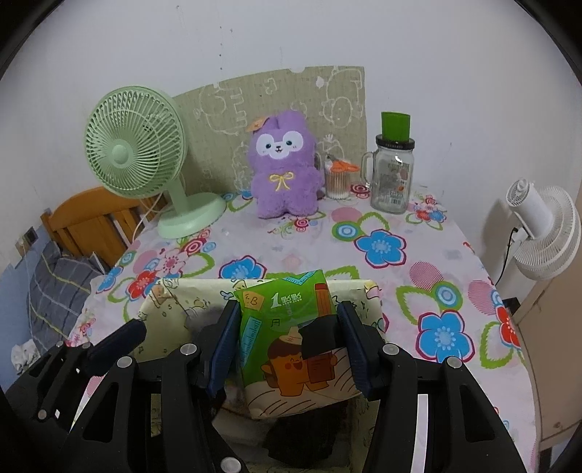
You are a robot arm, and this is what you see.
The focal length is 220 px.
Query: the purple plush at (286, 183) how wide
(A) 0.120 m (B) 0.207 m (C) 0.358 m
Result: A
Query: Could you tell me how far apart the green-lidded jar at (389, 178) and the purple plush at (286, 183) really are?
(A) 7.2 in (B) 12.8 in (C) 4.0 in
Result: A
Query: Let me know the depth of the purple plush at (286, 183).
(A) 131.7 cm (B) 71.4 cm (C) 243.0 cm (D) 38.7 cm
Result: D
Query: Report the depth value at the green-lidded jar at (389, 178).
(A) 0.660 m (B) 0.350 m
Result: B
